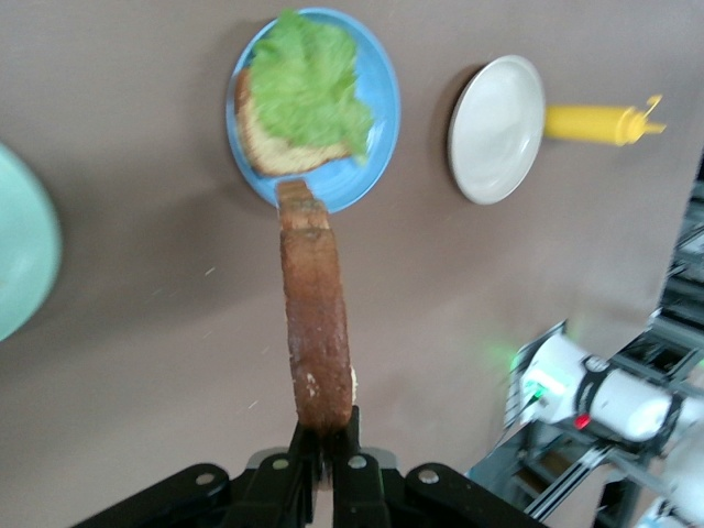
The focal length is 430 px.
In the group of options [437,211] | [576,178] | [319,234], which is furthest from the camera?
[576,178]

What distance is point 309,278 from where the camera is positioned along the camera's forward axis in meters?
0.130

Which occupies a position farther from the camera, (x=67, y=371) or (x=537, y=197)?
(x=537, y=197)

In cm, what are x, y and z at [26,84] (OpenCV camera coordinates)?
(-24.8, -13.9, 31.9)

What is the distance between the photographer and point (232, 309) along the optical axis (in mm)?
483

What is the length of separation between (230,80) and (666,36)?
2.883 ft

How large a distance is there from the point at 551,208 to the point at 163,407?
0.717 m

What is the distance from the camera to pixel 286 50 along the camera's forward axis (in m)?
0.388

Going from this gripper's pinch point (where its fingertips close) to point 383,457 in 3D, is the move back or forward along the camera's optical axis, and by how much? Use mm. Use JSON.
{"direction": "back", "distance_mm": 32}

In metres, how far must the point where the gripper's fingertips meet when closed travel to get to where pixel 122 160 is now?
0.325

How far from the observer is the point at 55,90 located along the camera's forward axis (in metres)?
0.330

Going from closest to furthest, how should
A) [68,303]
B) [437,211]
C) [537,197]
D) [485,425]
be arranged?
[68,303] → [437,211] → [537,197] → [485,425]

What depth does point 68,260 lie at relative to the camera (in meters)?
0.371

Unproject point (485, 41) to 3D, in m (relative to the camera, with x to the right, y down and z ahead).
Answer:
(0.174, -0.303, 0.564)

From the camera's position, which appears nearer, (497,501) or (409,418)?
(497,501)

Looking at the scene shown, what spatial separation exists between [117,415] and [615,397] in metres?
0.854

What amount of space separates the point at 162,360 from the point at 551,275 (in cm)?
75.3

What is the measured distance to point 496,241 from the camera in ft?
2.392

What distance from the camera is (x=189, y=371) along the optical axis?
47.7 centimetres

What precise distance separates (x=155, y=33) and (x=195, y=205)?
0.151m

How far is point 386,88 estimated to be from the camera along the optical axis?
484 millimetres

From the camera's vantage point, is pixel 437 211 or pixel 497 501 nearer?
pixel 497 501

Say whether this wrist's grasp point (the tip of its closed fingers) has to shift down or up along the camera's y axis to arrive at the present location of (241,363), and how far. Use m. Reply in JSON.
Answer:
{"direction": "down", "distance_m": 0.052}

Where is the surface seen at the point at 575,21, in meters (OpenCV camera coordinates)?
(0.342, -0.384, 0.656)

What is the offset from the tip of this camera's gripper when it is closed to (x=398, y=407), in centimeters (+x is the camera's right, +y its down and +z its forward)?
(8.4, 17.5, 56.2)

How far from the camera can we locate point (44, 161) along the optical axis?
0.339 m

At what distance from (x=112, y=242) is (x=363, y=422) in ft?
1.531
